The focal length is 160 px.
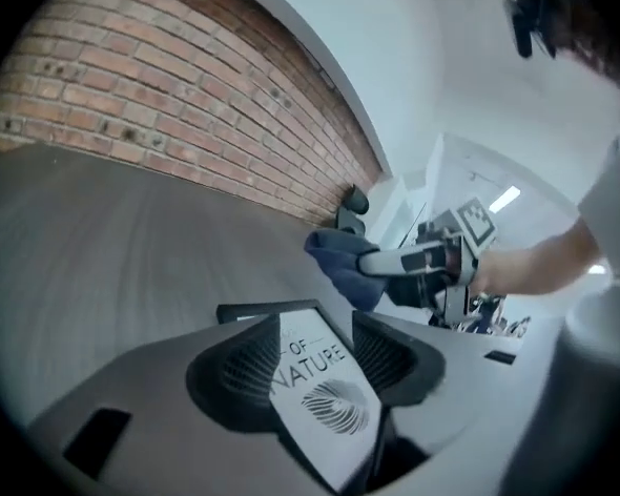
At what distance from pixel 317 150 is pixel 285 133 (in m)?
0.221

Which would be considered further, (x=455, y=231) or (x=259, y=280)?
(x=259, y=280)

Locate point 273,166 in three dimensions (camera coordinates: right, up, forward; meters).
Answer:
(-0.165, 0.362, 0.649)

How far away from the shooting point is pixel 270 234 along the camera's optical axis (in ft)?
1.458

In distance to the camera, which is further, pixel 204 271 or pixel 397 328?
pixel 204 271

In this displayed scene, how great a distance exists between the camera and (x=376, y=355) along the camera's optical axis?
0.231ft

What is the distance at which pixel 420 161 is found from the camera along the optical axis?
1.096 meters

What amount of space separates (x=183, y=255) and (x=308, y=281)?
0.740 feet

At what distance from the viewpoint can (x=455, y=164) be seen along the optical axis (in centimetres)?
214.4

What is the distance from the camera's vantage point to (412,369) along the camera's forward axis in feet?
0.143

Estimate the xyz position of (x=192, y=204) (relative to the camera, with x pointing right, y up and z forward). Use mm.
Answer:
(-291, 103, 336)

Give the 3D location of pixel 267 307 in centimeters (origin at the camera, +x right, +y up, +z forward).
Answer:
(-5.2, -7.3, 18.8)

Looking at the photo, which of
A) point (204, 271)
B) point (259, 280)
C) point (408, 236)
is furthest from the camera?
point (408, 236)

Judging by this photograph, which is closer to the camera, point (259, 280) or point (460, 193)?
point (259, 280)

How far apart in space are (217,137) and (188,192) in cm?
23.3

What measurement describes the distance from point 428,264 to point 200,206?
475mm

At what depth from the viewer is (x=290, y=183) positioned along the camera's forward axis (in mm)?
761

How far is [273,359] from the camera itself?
0.091m

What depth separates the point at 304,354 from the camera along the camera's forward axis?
15.7 centimetres

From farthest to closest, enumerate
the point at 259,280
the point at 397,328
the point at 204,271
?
the point at 259,280, the point at 204,271, the point at 397,328

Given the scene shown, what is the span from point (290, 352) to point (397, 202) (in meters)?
1.693

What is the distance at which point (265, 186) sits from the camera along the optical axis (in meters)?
0.680

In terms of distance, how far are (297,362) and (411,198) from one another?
2240mm
